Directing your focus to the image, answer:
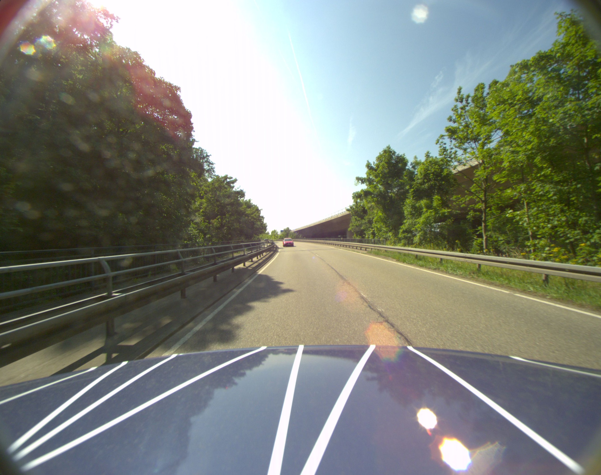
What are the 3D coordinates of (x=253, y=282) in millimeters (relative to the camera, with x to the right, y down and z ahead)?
(-1843, 1625, 8067)

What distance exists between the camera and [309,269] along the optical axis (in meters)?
10.9

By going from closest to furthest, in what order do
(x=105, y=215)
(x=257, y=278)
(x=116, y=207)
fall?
1. (x=257, y=278)
2. (x=105, y=215)
3. (x=116, y=207)

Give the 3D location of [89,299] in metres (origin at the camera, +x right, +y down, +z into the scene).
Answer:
(-5.40, 1.52, 5.38)

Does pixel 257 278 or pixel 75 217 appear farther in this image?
pixel 75 217

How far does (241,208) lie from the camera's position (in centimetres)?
3444

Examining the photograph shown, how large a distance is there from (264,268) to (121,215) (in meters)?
8.22

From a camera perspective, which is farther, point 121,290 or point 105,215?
point 105,215

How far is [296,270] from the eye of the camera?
10845 millimetres

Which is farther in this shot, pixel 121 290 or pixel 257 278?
pixel 257 278

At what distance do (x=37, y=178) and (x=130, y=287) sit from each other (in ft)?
24.2

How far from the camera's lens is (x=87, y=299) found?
5.35 m

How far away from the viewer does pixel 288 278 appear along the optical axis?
28.4 ft

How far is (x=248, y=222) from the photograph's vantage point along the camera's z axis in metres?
31.2

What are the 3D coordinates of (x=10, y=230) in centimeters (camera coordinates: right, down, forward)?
(-918, -28, 666)

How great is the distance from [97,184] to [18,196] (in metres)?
10.9

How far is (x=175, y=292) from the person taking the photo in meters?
4.43

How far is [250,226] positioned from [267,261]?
1803cm

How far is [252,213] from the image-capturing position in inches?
1390

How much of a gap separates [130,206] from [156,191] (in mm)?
3898

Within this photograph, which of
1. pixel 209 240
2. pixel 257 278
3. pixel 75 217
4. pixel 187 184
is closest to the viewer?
pixel 257 278

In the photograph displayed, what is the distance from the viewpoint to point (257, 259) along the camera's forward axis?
15164mm

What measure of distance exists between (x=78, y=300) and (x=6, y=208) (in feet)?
55.1
